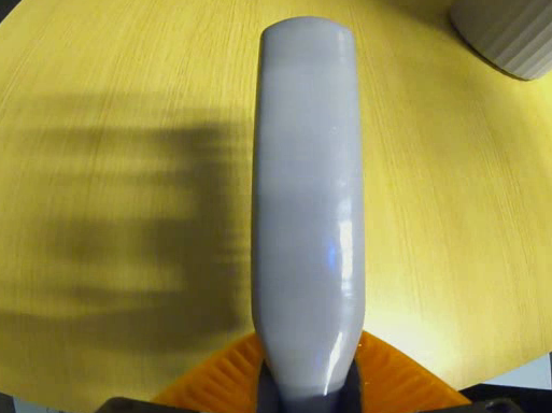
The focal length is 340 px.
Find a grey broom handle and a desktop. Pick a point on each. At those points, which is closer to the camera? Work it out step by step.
Grey broom handle: at (308, 201), depth ≈ 10.0 cm
Desktop: at (76, 104), depth ≈ 16.0 cm
Depths: 10.0 < 16.0
Closer to the camera: grey broom handle
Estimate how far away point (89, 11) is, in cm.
19.1
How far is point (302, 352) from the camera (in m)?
0.089
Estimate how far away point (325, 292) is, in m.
0.094
